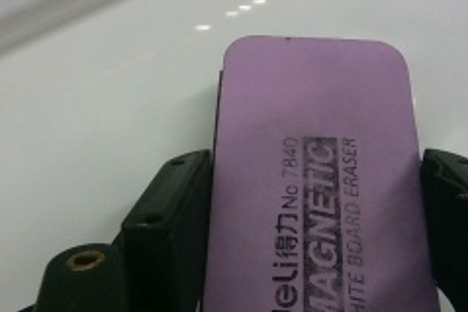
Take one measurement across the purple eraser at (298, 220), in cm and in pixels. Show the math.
Actual size ≈ 4.3 cm
Edge pixels: (212, 220), (423, 220)
Size in the image = 423 - 212 = 211 px
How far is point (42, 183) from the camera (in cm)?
13.3
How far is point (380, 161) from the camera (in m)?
0.092
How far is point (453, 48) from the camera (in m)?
0.153
